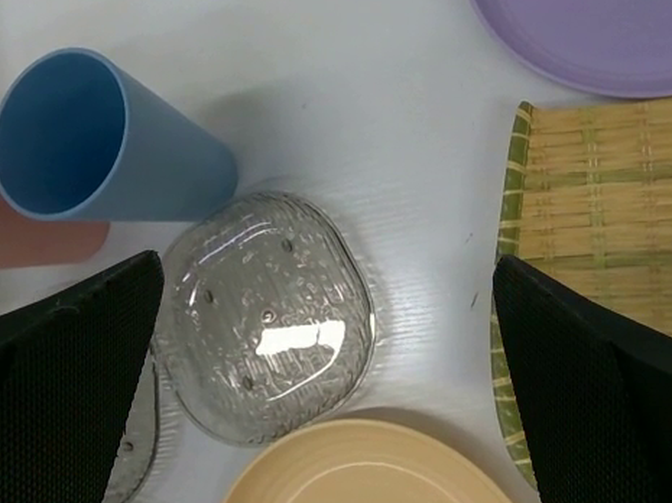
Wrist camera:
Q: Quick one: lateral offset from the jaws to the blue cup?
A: left 151 mm
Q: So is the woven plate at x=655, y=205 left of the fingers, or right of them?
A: right
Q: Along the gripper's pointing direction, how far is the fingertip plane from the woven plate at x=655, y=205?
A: about 100 mm
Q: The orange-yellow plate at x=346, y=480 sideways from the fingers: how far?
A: right 5 mm
